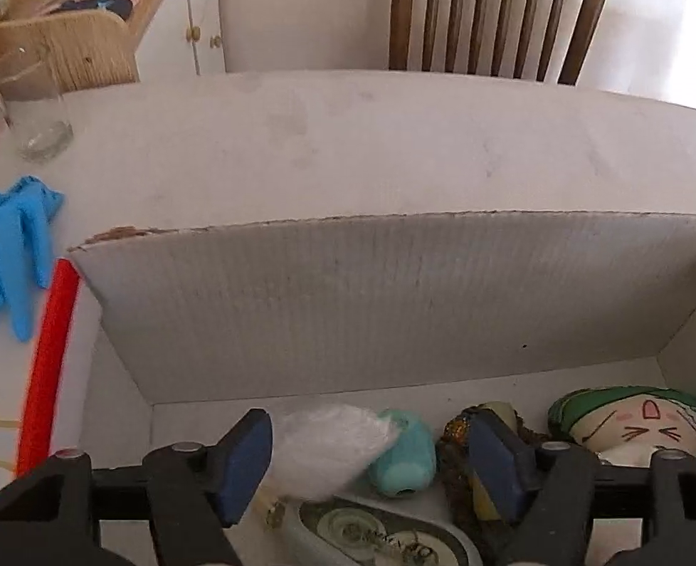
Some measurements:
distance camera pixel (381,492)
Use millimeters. 207 mm
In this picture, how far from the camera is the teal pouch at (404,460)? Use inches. 8.2 in
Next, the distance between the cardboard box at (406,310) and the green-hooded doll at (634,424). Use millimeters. 105 mm
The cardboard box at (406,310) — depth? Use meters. 0.206 m
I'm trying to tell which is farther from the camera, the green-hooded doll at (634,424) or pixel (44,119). Pixel (44,119)
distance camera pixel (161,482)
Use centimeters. 8.6 cm
